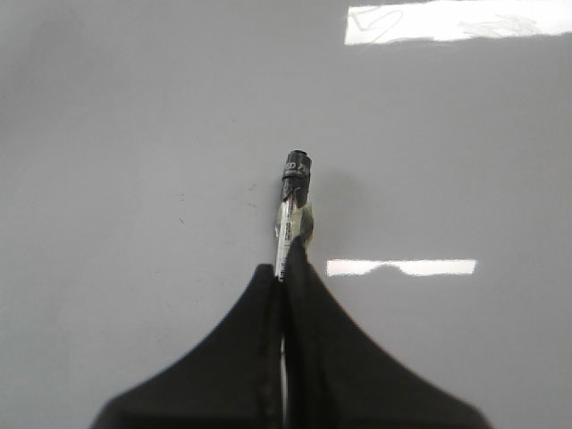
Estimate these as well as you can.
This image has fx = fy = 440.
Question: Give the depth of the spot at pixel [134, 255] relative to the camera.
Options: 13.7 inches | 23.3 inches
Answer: 13.7 inches

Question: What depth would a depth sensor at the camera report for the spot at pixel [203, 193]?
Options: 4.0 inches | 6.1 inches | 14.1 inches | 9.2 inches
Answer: 14.1 inches

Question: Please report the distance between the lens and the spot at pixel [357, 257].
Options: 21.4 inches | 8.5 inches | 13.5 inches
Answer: 13.5 inches

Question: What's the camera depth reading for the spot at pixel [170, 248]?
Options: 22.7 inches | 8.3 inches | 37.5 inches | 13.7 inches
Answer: 13.7 inches

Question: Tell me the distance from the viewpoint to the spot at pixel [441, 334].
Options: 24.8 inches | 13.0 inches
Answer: 13.0 inches

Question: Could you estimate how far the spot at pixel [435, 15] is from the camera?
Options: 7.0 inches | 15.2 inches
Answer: 15.2 inches

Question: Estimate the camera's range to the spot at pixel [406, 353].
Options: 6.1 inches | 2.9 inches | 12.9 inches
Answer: 12.9 inches

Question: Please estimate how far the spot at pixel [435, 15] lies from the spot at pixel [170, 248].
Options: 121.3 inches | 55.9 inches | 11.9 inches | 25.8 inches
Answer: 11.9 inches

